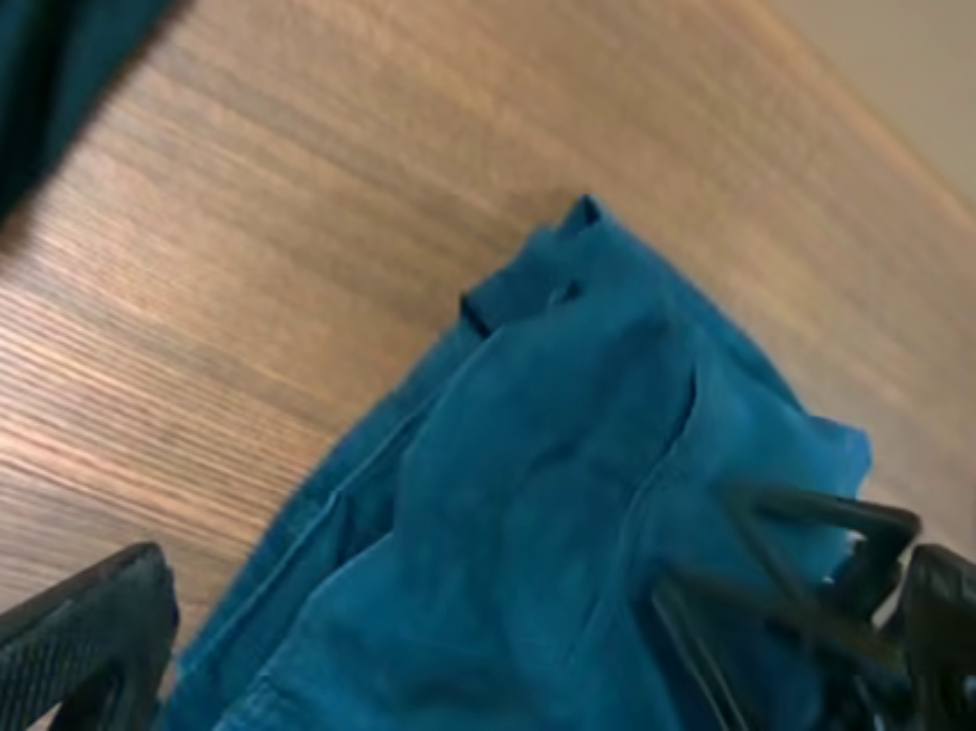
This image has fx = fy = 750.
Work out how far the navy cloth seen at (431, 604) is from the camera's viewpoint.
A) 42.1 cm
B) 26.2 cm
B

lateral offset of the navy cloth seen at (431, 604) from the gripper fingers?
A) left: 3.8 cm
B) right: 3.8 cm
A

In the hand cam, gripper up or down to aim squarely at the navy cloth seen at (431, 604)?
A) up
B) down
B

